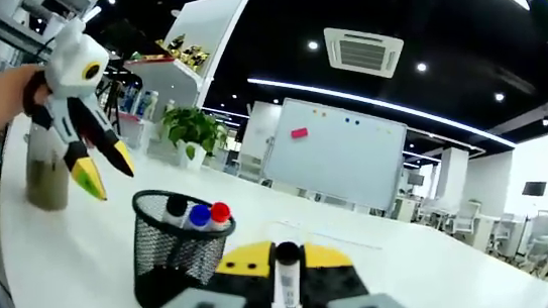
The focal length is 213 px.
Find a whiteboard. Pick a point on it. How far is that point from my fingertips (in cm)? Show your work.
Where the fingertips would meet: pixel (307, 227), depth: about 12.8 cm
Whiteboard: pixel (335, 151), depth: about 138.6 cm
Ahead = object depth - fingertip depth = 138.6 - 12.8 = 125.8 cm
Right of the fingertips: about 29.2 cm
Down from the fingertips: about 1.7 cm
Distance = sqrt(ahead^2 + right^2 + down^2) = sqrt(125.8^2 + 29.2^2 + 1.7^2) = 129.2 cm
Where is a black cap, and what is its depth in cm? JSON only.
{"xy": [288, 251], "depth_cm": 11.3}
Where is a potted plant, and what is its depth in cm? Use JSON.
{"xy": [194, 130], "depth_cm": 90.1}
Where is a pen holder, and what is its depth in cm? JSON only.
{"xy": [171, 251], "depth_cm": 11.0}
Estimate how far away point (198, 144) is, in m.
0.932
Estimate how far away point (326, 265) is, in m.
0.078
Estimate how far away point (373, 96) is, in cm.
421.1
